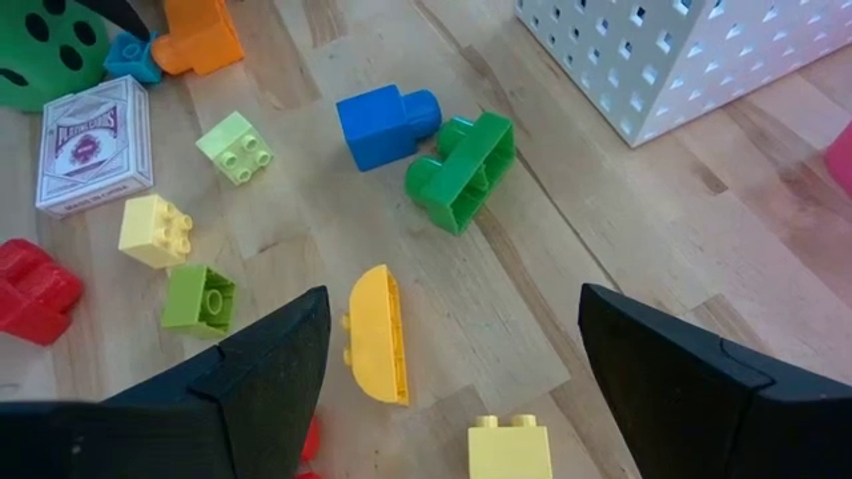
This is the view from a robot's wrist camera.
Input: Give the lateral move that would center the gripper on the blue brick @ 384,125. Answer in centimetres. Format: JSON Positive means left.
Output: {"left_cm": 3.4}
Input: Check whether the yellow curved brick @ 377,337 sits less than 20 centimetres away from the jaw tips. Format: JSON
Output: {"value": true}
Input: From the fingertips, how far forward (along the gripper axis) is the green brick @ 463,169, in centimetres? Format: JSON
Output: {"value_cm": 13.0}
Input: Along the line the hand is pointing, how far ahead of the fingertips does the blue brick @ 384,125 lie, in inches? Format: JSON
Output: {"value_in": 6.2}
